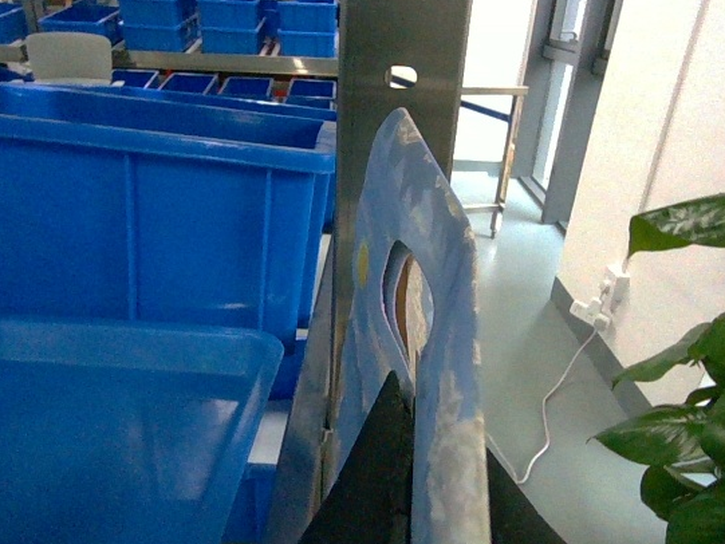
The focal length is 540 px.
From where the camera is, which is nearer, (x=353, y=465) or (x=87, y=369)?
(x=353, y=465)

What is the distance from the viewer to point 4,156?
37.6cm

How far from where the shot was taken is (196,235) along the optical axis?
0.397 m

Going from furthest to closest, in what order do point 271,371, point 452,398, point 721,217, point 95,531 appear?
point 721,217, point 271,371, point 95,531, point 452,398

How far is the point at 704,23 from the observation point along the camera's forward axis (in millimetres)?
1191

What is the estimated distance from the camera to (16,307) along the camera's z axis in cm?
41.8

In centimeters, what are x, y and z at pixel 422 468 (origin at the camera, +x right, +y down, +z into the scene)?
(0.8, 2.6, 7.2)

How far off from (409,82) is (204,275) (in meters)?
0.260

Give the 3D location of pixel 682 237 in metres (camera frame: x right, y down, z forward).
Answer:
(0.496, -0.053, 0.830)

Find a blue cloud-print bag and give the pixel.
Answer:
[437,268]

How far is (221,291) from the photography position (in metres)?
0.412

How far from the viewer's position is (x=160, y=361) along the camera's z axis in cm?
40.2

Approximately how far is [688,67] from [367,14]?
4.465ft

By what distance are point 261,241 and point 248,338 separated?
0.073 metres

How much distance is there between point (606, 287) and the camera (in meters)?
1.628

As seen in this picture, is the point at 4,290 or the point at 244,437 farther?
the point at 4,290

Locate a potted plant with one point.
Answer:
(712, 375)

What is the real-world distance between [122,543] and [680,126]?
1.434 m

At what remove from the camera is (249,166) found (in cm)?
38.1
